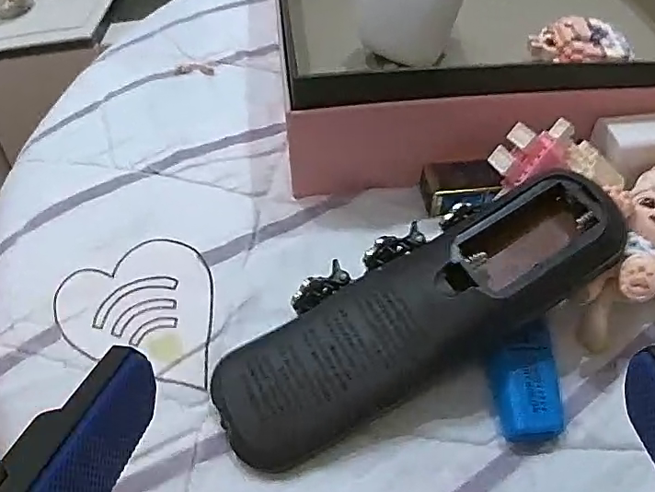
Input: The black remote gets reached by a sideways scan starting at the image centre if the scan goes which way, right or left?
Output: Right
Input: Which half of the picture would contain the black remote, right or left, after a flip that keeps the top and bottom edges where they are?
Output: Left
